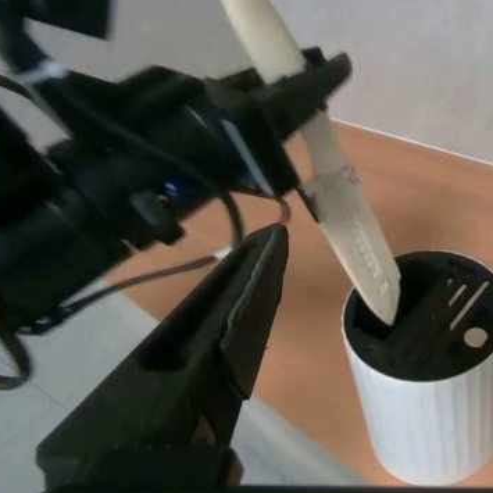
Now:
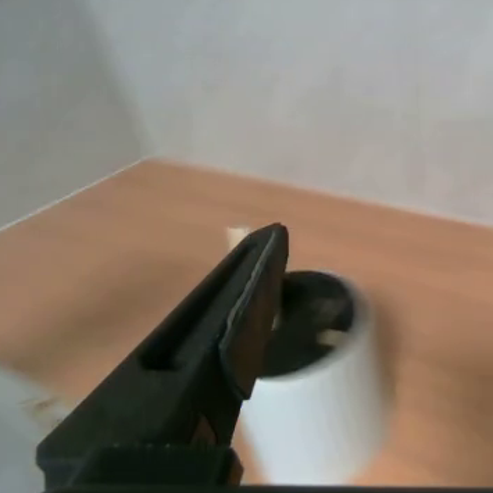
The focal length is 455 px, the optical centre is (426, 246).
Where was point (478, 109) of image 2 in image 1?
out of view
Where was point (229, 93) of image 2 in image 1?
[360, 29]
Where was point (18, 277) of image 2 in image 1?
hidden
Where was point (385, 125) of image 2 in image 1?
out of view
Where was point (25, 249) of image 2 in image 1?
hidden
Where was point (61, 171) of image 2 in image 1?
hidden
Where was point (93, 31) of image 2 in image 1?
out of view
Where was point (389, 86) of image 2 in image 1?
out of view
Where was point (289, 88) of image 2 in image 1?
[427, 23]
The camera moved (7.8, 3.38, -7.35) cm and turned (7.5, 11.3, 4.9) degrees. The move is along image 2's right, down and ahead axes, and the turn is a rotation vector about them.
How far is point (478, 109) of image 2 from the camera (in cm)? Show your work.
Same point in image 1: out of view, so can't triangulate
Depth ≈ 70.8 cm
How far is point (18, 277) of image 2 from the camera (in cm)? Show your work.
Same point in image 1: hidden, so can't triangulate
Depth ≈ 82.9 cm
